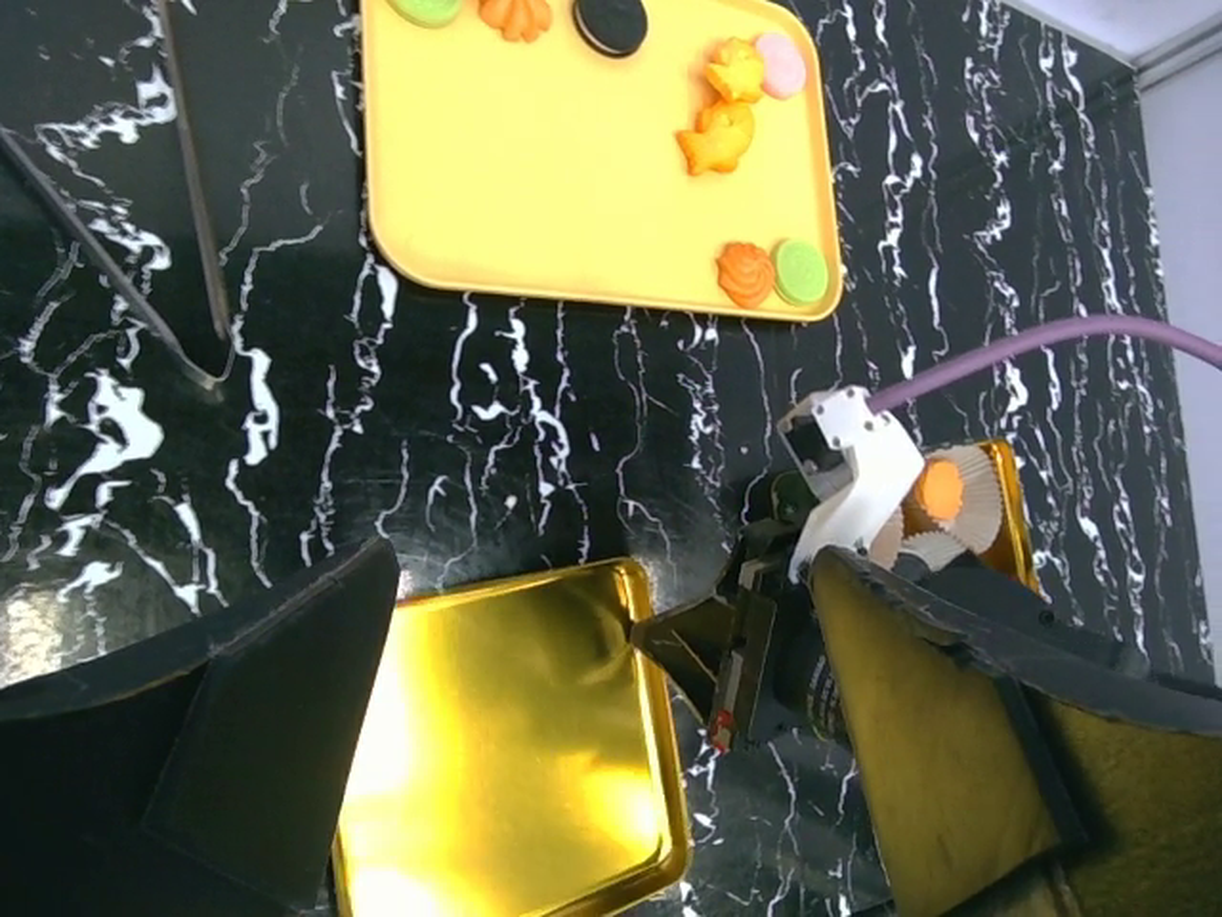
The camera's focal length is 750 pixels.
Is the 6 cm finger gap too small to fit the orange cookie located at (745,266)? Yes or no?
No.
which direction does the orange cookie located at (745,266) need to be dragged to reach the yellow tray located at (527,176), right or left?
Left.
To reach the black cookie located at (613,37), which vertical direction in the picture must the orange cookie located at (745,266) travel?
Up.
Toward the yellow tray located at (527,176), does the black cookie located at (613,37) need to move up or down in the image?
Down.
